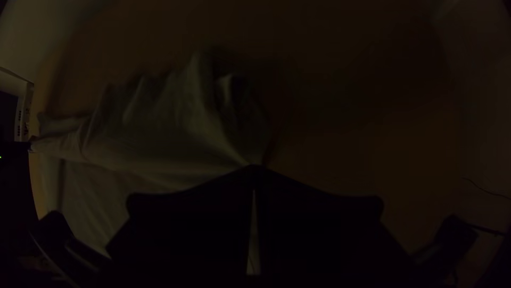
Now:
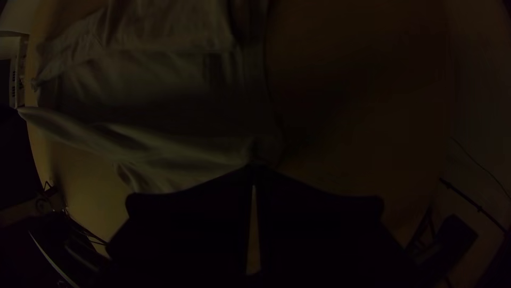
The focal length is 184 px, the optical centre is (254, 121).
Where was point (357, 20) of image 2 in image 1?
[359, 154]
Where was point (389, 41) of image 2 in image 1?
[394, 165]
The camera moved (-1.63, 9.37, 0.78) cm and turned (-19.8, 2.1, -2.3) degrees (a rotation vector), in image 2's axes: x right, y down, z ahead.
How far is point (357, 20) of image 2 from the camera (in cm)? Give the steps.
Same point in image 1: (359, 154)
Lens distortion: too large to triangulate
Estimated depth ≈ 15.8 cm
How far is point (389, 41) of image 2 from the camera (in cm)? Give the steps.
Same point in image 1: (394, 165)
Lens distortion: too large to triangulate
Estimated depth ≈ 15.9 cm
